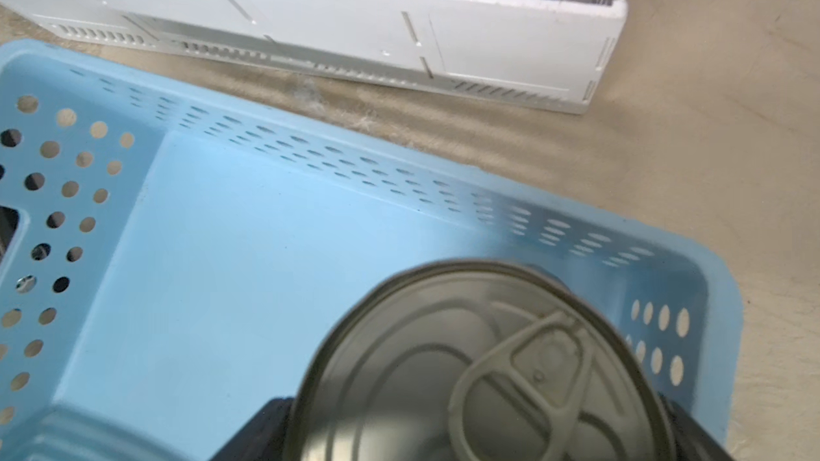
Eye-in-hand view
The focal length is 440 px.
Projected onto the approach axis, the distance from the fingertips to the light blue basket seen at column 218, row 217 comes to 14 cm.
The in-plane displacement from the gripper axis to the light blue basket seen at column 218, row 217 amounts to 14 cm left and 4 cm down.
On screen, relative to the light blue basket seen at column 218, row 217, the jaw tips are lower.
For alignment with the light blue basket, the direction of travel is left.
